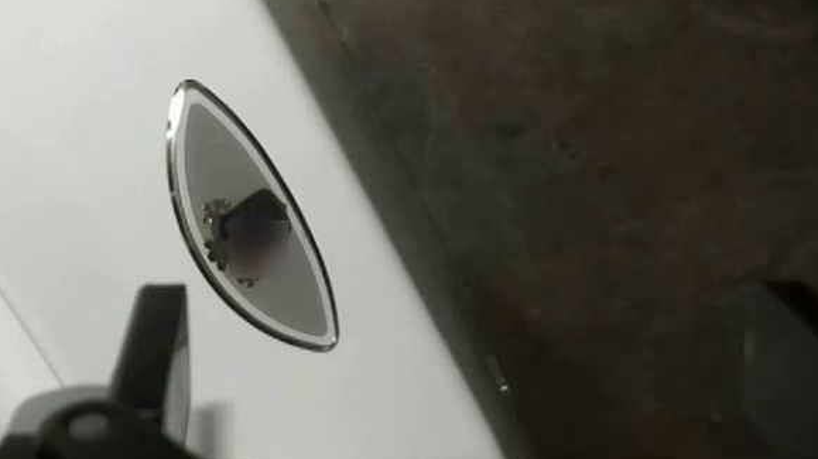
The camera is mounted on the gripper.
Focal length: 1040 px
Prompt: gripper aperture needed for the oval plate?
Response: Around 37 millimeters.

Prompt: Looking at this photo, what's the depth of the oval plate?
Response: Around 318 millimeters.

Prompt: Estimate the physical length of the oval plate from the picture.
Response: Around 90 millimeters.

